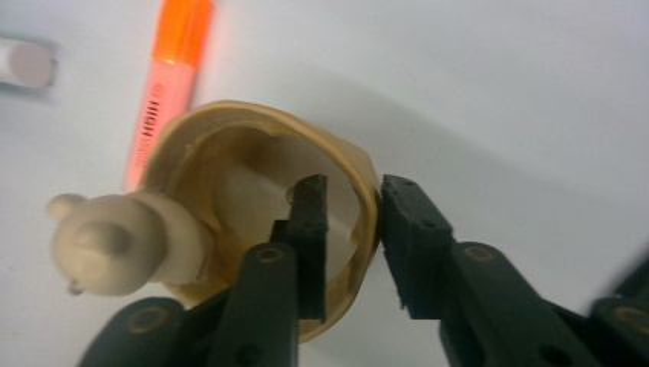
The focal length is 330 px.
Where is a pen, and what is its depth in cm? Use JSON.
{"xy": [182, 22], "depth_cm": 17.4}
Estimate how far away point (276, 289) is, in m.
0.06
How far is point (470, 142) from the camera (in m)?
0.15
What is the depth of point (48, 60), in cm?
21.0
